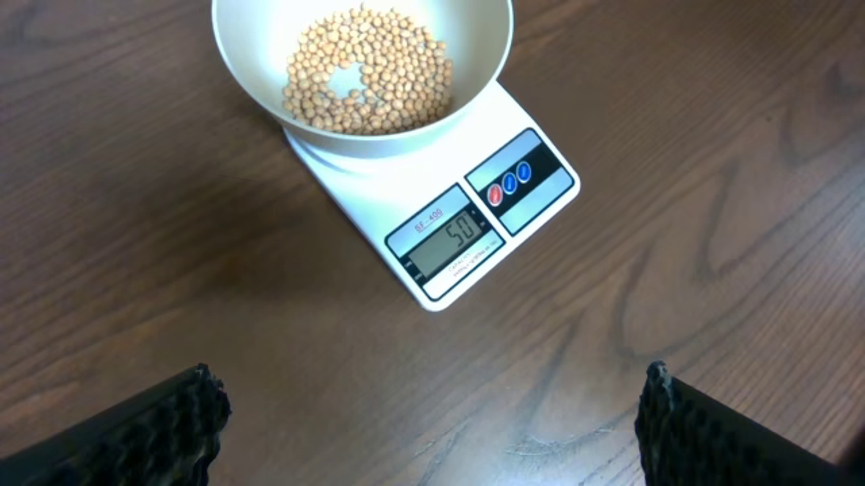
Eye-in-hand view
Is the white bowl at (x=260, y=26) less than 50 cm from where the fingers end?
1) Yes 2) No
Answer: 1
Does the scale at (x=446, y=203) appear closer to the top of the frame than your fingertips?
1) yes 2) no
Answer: 1
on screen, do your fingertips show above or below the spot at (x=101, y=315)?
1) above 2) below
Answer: 2
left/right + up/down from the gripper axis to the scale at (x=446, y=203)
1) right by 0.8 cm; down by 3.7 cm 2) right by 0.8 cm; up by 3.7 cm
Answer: 1
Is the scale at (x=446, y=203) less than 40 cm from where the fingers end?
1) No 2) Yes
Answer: 2
